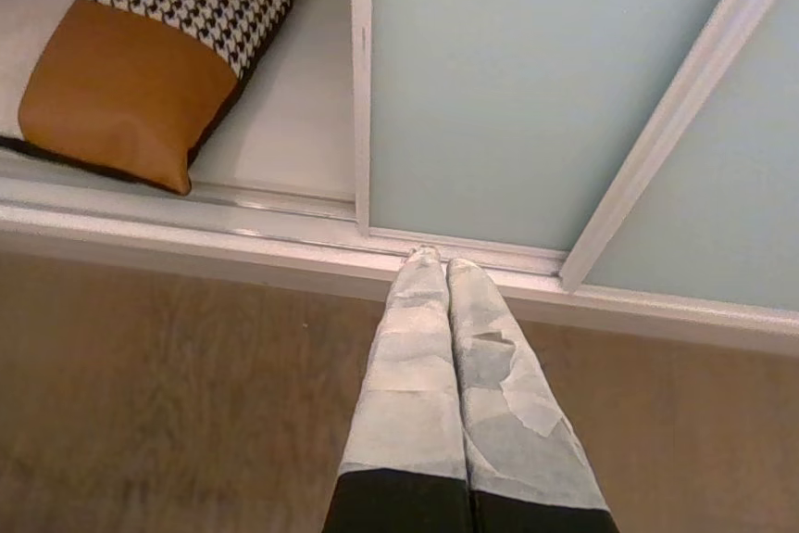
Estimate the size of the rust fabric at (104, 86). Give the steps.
Real size ~ 19.7 cm
Edges: (39, 60), (206, 127)
Size in pixels = sqrt((206 - 39)**2 + (127 - 60)**2) = 180 px
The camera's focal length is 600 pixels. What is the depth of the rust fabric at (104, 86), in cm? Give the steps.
Depth = focal length * real size / size in pixels = 600 * 19.7 / 180 = 65.7 cm
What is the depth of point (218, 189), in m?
0.754
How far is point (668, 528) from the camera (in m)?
0.681
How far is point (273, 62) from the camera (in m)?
0.838
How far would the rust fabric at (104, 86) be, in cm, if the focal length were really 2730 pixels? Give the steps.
Depth = focal length * real size / size in pixels = 2730 * 19.7 / 180 = 298.8 cm
